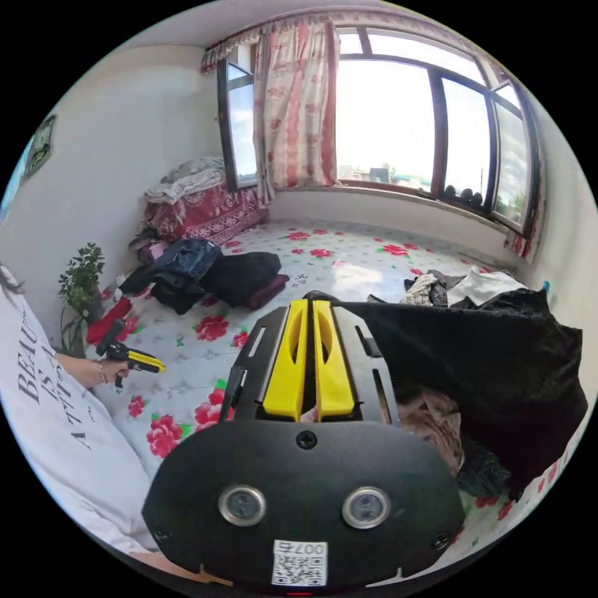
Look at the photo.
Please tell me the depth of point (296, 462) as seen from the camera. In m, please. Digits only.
0.038
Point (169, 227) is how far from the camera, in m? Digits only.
0.913
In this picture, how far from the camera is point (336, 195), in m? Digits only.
1.201
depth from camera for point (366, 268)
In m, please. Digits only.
0.854
